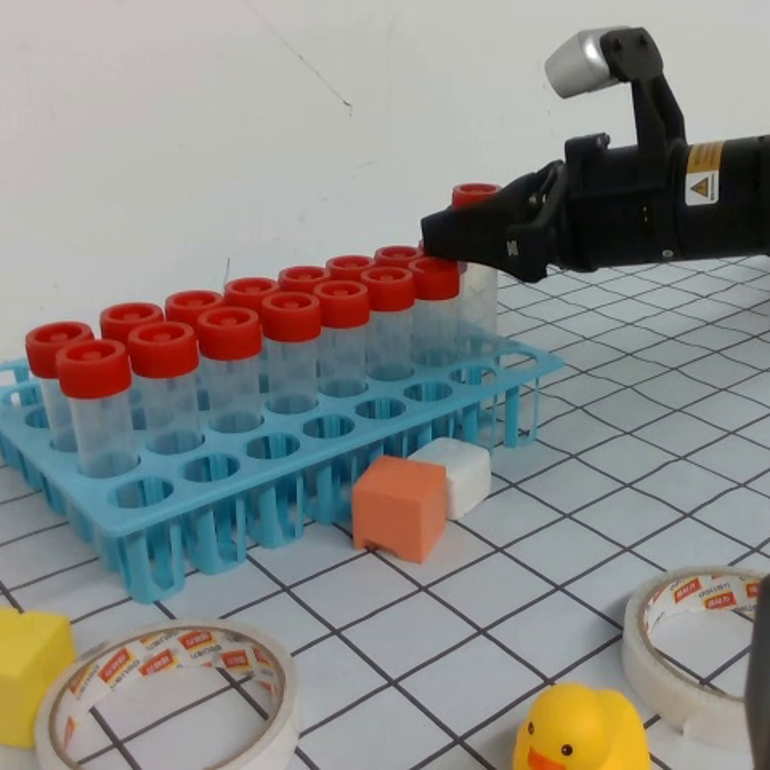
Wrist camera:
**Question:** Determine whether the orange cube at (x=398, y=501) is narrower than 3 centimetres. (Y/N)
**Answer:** N

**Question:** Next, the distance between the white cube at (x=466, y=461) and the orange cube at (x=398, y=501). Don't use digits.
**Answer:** Six centimetres

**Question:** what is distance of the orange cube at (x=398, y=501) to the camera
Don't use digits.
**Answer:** Forty-seven centimetres

